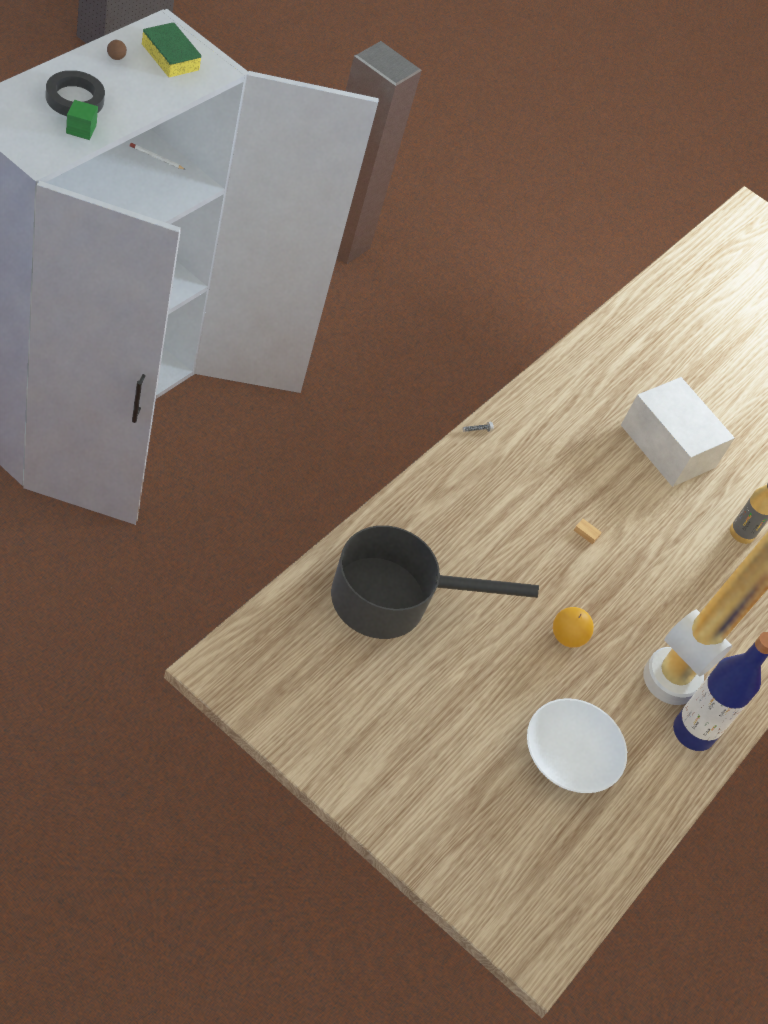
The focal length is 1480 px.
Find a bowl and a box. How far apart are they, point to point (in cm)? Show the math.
Bowl: pixel (577, 745), depth ≈ 244.8 cm
Box: pixel (677, 431), depth ≈ 279.7 cm
Offset in the image plane ≈ 58.7 cm
Depth offset = 279.7 - 244.8 = 34.9 cm
Total distance = √(offset in the image plane² + depth offset²) = √(58.7² + 34.9²) = 68.3 cm
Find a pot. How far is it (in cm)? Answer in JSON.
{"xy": [397, 582], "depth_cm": 256.2}
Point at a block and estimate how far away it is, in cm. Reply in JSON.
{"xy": [587, 531], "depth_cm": 270.9}
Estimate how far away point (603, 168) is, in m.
4.701
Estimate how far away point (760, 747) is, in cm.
353.0
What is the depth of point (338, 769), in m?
2.331
